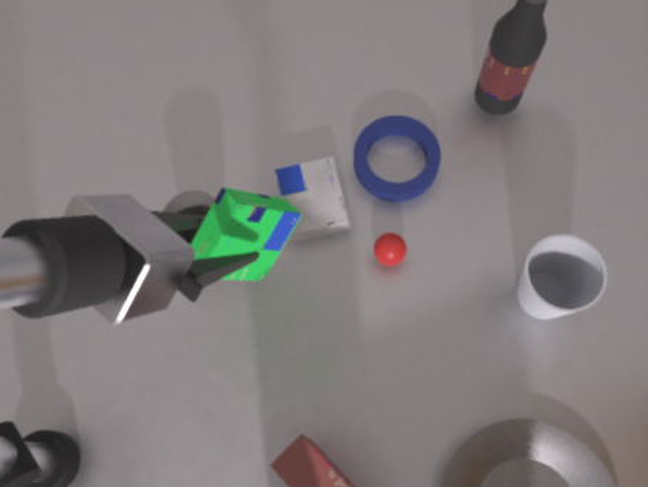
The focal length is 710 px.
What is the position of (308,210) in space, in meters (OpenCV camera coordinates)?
(-0.019, -0.041, 0.863)

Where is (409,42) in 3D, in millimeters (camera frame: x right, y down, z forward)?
(116, -273, 959)

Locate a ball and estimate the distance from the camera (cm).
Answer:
[390,249], 83.3 cm

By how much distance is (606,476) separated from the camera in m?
0.770

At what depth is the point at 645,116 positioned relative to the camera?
911mm

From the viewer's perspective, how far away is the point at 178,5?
0.994 meters

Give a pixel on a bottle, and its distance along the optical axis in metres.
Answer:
[514, 46], 0.780 metres

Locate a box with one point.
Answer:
(313, 198)

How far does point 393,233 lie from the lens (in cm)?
84.7

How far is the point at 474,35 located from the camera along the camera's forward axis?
3.142 feet

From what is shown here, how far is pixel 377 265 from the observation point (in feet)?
2.849

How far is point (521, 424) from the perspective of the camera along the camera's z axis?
789 millimetres

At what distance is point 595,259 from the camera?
0.763 m
